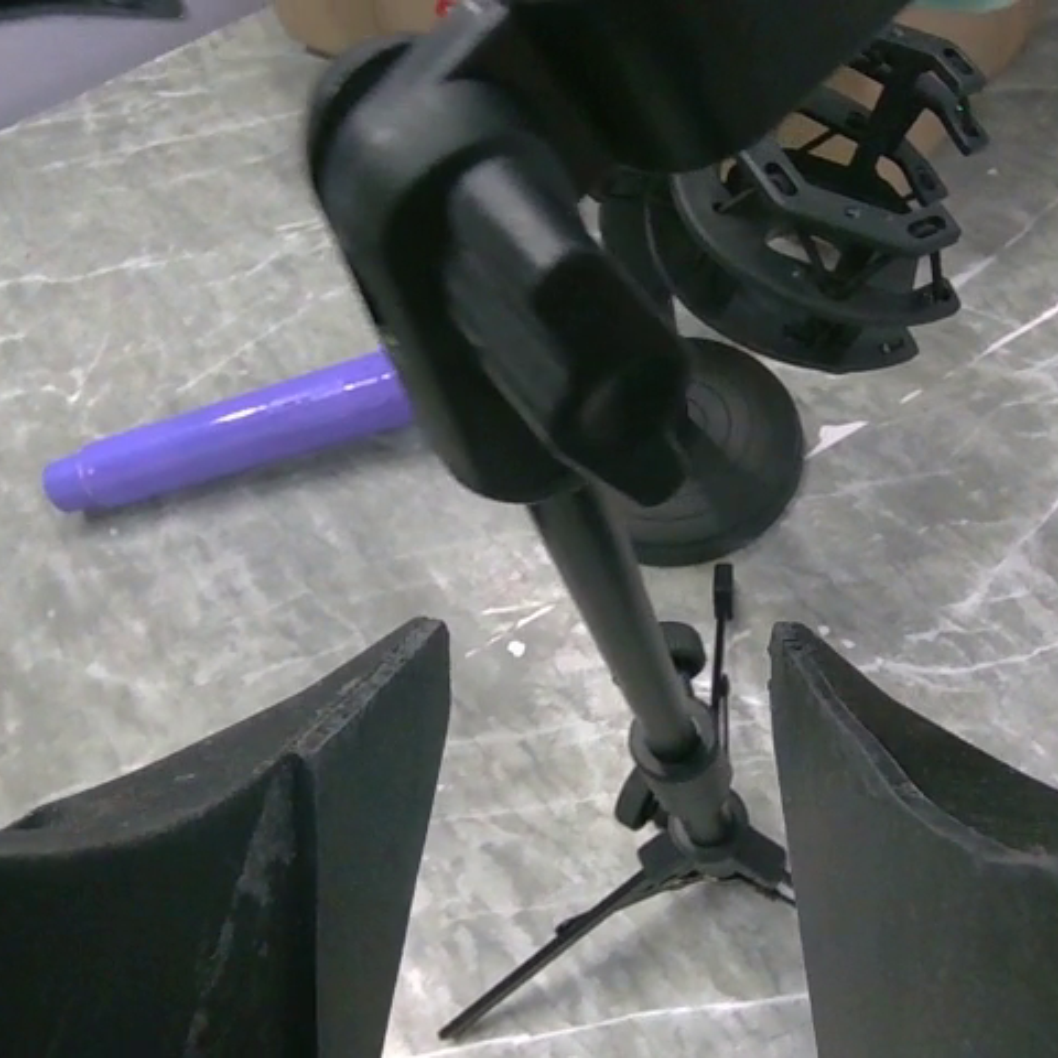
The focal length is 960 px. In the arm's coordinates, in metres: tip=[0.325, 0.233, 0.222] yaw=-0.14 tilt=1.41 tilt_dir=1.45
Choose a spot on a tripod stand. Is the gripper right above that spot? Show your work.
Tripod stand: pixel (477, 120)
Where the gripper would land: (604, 644)
Error right in the picture: about 0.008 m, after correcting for the viewing angle (in raw pixels, the point is left of the landing spot)
Error up in the picture: about -0.005 m, after correcting for the viewing angle (in raw pixels, the point is above the landing spot)
Picture right, in the arm's axes = (cos(yaw), sin(yaw)) = (cos(-0.14), sin(-0.14)) = (0.990, -0.140)
Picture up, in the arm's axes = (-sin(yaw), cos(yaw)) = (0.140, 0.990)
Move = error right * picture right + error up * picture up = 0.008 * (0.990, -0.140) + (-0.005) * (0.140, 0.990) = (0.007, -0.006) m
New position = tip + move = (0.325, 0.233) + (0.007, -0.006) = (0.332, 0.227) m
Length of the move = sqrt(0.007^2 + (-0.006)^2) = 0.009 m
Lined up (within 0.02 m)? 0.009 < 0.02, so yes
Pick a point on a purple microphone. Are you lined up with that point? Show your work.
Purple microphone: pixel (333, 406)
Where the gripper would land: (604, 644)
Error right in the picture: about -0.155 m
Error up in the picture: about 0.200 m
Picture right, in the arm's axes = (cos(yaw), sin(yaw)) = (cos(-0.14), sin(-0.14)) = (0.990, -0.140)
Picture up, in the arm's axes = (-sin(yaw), cos(yaw)) = (0.140, 0.990)
Move = error right * picture right + error up * picture up = -0.155 * (0.990, -0.140) + 0.200 * (0.140, 0.990) = (-0.125, 0.220) m
New position = tip + move = (0.325, 0.233) + (-0.125, 0.220) = (0.200, 0.453) m
Length of the move = sqrt((-0.125)^2 + 0.220^2) = 0.253 m
Lined up (within 0.02 m)? 0.253 >= 0.02, so no
